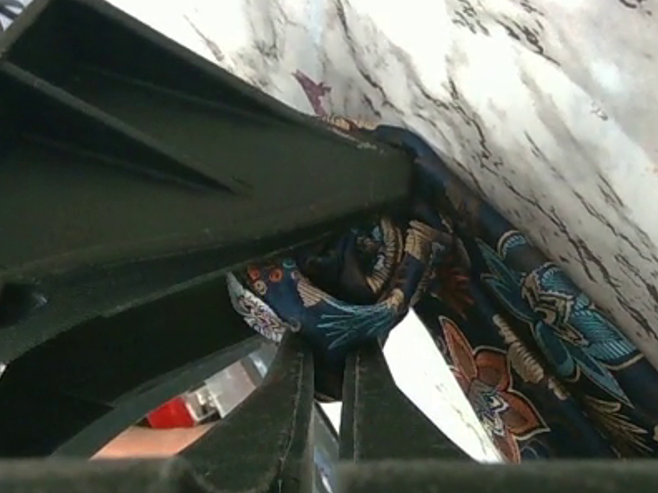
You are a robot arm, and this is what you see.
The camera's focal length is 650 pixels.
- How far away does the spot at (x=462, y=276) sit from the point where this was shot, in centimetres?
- 13.4 centimetres
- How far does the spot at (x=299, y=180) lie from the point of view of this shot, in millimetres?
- 129 millimetres
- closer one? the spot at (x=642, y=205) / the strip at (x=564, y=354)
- the spot at (x=642, y=205)
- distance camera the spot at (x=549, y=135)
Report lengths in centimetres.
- 10.4 centimetres
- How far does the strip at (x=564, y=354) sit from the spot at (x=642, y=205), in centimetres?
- 3.4 centimetres
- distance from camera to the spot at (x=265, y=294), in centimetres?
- 13.5 centimetres
